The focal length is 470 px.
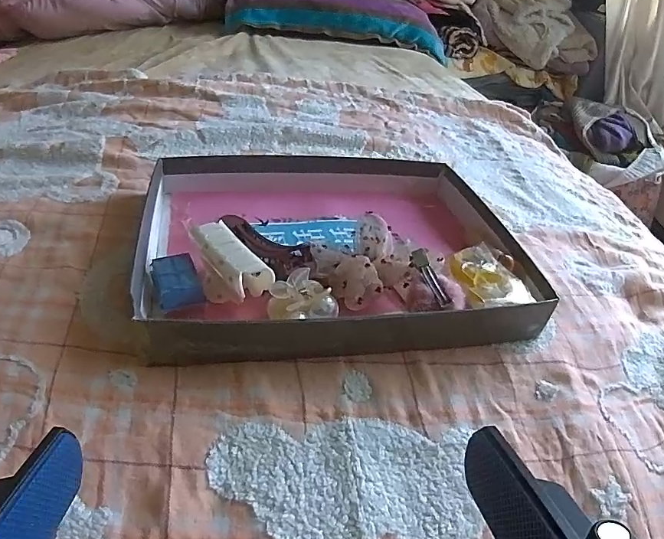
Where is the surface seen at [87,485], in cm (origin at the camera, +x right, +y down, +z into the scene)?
(-12.6, 11.2, 20.3)

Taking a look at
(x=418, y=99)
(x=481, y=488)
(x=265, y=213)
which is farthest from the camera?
(x=418, y=99)

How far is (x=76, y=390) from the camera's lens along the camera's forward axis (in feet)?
0.81

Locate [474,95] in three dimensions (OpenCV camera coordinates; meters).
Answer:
(0.318, -0.381, 0.955)

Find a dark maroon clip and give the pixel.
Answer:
(272,254)

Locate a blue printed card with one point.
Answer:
(318, 235)

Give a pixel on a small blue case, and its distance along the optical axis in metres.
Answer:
[174, 277], 0.305 metres

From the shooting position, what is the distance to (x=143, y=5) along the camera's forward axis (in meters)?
1.11

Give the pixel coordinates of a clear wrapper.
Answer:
(482, 277)

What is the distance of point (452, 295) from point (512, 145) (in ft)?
1.68

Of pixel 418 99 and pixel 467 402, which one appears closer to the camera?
pixel 467 402

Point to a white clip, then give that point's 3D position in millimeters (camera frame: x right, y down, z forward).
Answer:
(233, 262), at (-64, -5, 306)

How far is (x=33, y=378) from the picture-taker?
0.797 ft

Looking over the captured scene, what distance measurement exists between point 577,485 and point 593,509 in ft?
0.07

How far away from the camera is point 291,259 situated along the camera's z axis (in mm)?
341

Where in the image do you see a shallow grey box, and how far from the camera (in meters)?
(348,338), 0.293 meters

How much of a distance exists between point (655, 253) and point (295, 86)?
24.23 inches

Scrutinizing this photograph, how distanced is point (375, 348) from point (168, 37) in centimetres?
108.6

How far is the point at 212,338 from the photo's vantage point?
0.27 m

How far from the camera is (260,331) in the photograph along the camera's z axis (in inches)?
10.75

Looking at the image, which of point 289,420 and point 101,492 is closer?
point 101,492

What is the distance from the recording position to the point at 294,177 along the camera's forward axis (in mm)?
465

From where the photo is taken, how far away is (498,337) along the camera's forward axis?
337mm
